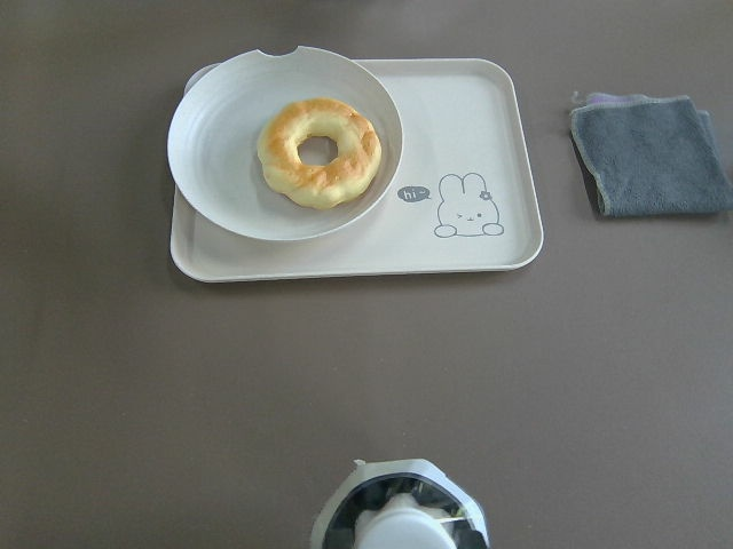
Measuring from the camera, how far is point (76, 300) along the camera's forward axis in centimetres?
39.6

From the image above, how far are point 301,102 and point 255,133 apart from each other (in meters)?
0.047

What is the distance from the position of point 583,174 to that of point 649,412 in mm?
198

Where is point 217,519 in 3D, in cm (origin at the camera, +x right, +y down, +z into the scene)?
(-9.6, 15.5, 33.9)

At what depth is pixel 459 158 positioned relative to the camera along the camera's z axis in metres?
0.451

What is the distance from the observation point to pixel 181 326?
0.389 metres

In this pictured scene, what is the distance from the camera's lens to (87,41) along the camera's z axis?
495 mm

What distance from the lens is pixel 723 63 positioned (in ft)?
1.642

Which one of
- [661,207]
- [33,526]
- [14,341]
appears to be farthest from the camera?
[661,207]

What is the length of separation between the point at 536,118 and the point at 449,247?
0.509ft

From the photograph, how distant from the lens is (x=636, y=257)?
419mm

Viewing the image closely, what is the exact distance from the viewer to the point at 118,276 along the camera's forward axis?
1.326ft

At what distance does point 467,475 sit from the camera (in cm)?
35.3

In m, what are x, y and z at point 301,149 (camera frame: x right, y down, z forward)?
(-0.054, -0.106, 0.439)

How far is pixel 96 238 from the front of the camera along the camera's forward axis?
0.416m

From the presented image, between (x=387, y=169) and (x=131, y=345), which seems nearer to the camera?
(x=131, y=345)

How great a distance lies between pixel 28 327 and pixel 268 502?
0.217m

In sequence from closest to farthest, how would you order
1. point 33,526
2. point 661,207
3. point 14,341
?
point 33,526
point 14,341
point 661,207

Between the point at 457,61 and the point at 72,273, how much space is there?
376 millimetres

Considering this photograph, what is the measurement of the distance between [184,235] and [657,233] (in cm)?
37.6

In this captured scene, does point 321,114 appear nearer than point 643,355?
No

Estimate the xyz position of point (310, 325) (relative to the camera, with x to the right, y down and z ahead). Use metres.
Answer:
(-0.041, 0.035, 0.392)

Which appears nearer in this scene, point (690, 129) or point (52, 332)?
point (52, 332)
